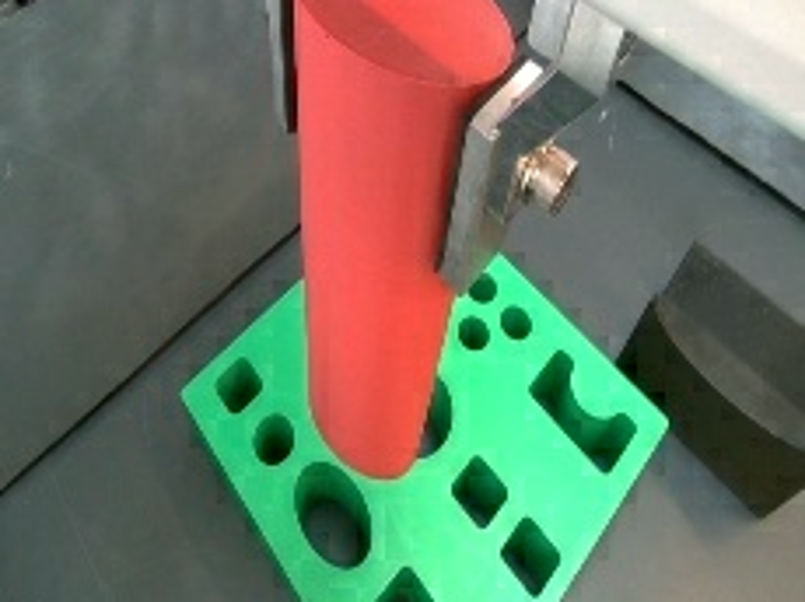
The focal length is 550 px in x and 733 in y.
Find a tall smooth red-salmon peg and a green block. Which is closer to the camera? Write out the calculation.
Tall smooth red-salmon peg: pixel (383, 218), depth ≈ 14.2 cm
Green block: pixel (439, 551), depth ≈ 32.3 cm
Comparison: 14.2 < 32.3
Answer: tall smooth red-salmon peg
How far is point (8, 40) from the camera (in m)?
0.37
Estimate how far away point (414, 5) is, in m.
0.13
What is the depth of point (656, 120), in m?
0.56
